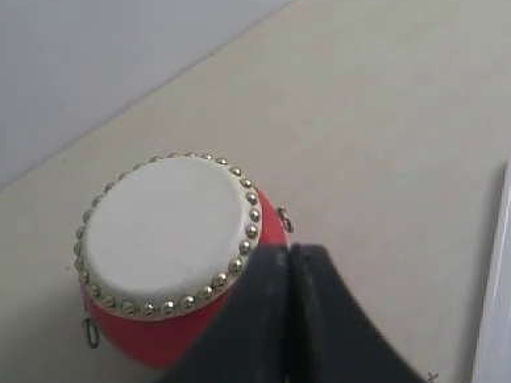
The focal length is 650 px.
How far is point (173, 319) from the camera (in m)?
0.390
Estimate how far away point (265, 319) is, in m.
0.089
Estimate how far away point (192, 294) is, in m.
0.388
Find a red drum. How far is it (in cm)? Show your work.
Pixel: (169, 234)
Edges: (93, 324), (237, 169)
Span in pixels = sqrt((237 - 93)^2 + (324 - 169)^2) = 212 px
Physical span: about 13.7 cm
Distance = focal length * physical span / span in pixels = 650 * 13.7 / 212 = 42.0 cm
